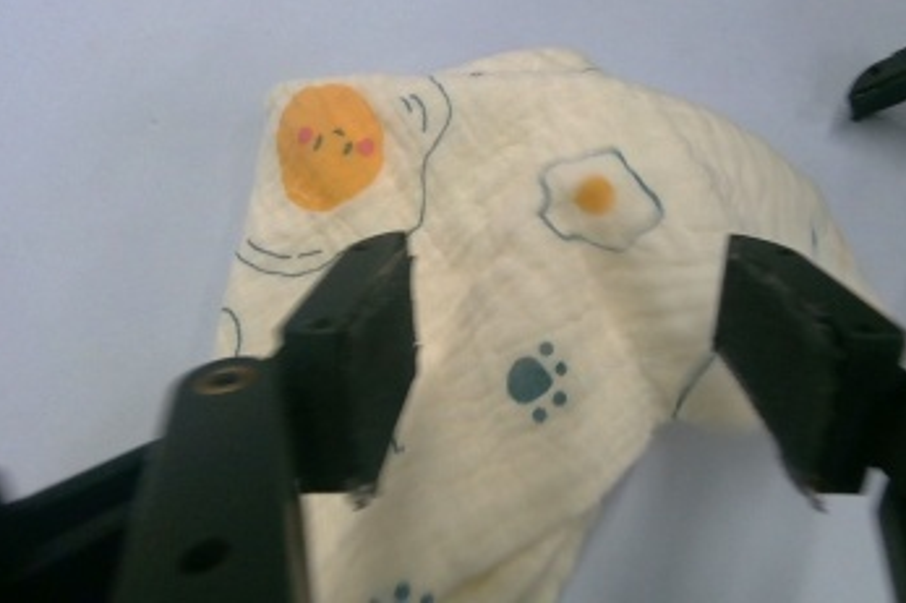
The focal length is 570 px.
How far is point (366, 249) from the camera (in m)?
0.10
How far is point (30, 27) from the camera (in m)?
0.18
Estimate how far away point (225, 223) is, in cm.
17.2
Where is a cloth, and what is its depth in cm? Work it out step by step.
Location: (570, 186)
Edges: (508, 56), (575, 563)
Apparent span = √((575 - 508)² + (563 - 56)²) = 511 px
Physical span ≈ 16.5 cm
Distance = focal length · physical span / apparent span = 570 · 16.5 / 511 = 18.4 cm
